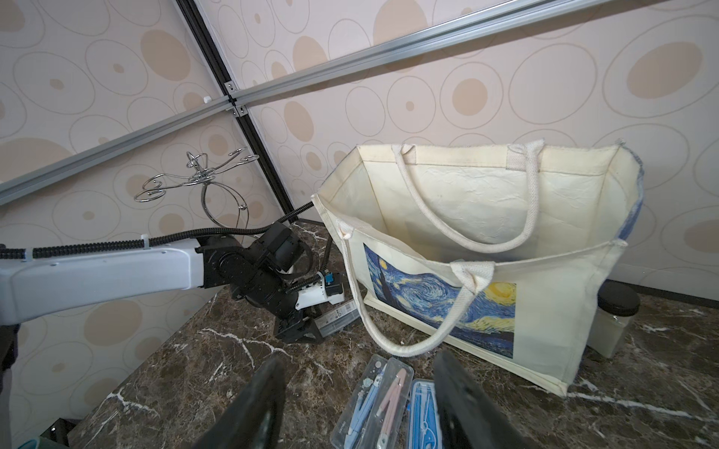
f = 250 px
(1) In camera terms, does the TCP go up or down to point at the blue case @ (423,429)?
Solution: The gripper should go down.
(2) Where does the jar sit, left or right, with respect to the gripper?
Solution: Right, judging by the image.
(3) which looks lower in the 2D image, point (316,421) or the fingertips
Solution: Point (316,421) is lower in the 2D image.
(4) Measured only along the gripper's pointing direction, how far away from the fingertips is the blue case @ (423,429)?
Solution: About 13.4 centimeters.
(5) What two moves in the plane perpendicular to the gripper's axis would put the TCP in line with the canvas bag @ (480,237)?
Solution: You'd move 20.0 centimeters to the right and 11.8 centimeters down.
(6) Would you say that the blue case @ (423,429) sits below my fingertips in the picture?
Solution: Yes.
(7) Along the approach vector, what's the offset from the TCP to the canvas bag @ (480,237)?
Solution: The canvas bag: 30.1 centimeters.
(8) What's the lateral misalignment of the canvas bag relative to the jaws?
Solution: 20.0 centimeters to the right or so.
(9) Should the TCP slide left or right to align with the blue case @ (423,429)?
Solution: Hmm, right.
